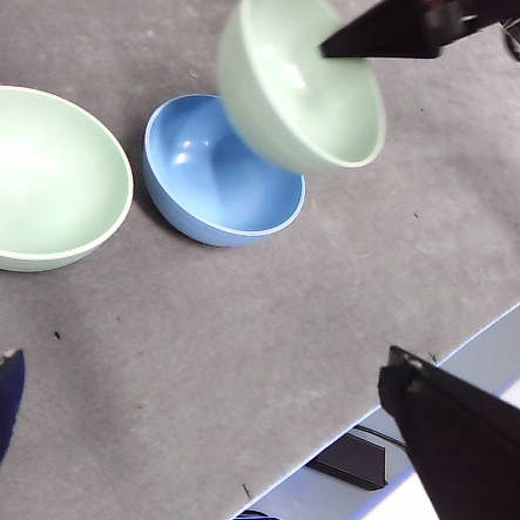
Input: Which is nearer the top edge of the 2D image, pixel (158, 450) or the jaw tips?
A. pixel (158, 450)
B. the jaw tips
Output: B
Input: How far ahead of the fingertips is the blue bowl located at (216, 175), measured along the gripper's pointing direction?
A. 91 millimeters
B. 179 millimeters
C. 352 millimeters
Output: C
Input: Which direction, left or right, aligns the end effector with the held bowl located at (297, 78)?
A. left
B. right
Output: B
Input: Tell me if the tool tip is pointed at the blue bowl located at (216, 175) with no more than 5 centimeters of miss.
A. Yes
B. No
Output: A
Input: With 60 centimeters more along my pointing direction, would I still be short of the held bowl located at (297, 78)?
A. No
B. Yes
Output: A
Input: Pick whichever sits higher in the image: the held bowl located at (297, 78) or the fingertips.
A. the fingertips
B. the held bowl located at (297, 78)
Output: B
